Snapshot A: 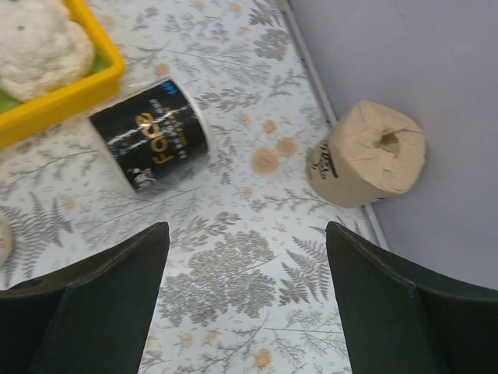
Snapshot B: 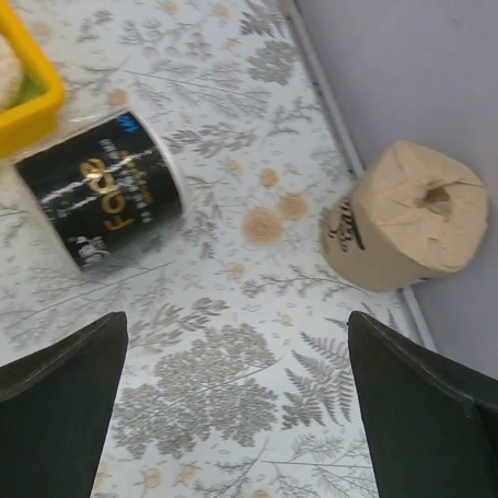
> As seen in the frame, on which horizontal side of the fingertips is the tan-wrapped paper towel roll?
Right
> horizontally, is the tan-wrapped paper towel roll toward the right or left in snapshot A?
Right
